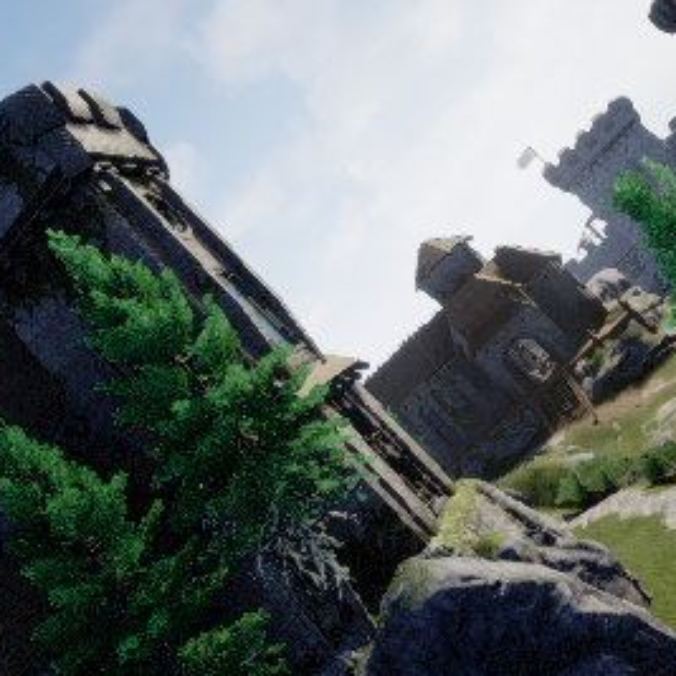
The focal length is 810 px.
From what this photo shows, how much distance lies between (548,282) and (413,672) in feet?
158

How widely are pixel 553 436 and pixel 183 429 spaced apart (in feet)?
134

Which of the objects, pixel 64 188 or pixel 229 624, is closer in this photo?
pixel 229 624

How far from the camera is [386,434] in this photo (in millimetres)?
29668

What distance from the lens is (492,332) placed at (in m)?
62.2

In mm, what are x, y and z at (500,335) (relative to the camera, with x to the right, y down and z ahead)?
(11743, -555, 62703)

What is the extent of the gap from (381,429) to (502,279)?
38.4m

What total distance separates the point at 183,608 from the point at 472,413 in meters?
49.1

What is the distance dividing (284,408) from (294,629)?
23.5ft

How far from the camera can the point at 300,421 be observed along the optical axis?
25878 millimetres

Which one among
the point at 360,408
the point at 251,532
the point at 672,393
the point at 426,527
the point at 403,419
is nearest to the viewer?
the point at 251,532

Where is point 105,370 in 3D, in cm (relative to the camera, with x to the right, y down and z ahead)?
(-813, 105, 2755)

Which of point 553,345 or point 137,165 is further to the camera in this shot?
point 553,345

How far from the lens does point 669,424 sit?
152 ft

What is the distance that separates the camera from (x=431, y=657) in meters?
19.7

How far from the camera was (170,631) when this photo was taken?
22294mm

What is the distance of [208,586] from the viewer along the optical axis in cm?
2045

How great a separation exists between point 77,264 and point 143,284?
1.92m

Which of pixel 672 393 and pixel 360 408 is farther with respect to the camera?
pixel 672 393

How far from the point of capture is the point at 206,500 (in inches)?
806

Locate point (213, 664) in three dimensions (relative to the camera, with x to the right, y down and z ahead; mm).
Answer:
(-3191, 7910, 20863)

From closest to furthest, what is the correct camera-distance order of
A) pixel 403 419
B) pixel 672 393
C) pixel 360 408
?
pixel 360 408 → pixel 672 393 → pixel 403 419

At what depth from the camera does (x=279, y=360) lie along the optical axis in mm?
19995
